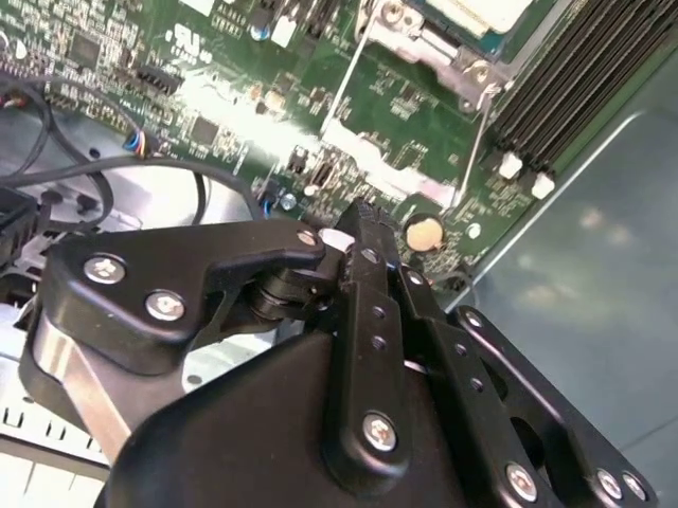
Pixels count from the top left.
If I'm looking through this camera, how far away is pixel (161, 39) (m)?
0.179 m

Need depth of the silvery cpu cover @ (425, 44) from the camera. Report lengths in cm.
17.3 cm

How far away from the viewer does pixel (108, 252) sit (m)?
0.073 m

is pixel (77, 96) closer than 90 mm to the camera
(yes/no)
No

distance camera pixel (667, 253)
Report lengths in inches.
5.7 in

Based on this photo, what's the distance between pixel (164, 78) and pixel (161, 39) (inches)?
0.6 in

